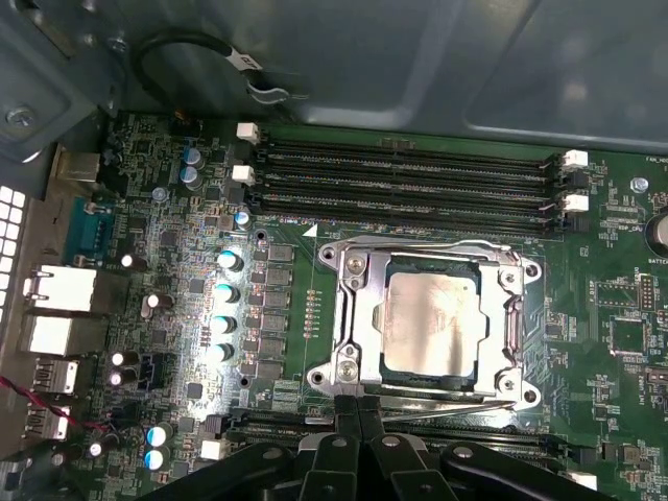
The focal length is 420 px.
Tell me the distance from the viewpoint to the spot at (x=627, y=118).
6.9 inches.
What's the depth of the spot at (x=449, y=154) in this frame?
7.8 inches.
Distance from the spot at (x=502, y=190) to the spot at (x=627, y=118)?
2.3 inches.
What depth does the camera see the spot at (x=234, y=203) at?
7.0 inches.
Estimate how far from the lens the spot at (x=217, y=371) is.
7.2 inches.
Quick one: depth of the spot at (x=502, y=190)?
7.6 inches.
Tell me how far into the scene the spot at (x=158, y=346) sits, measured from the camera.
7.3 inches.
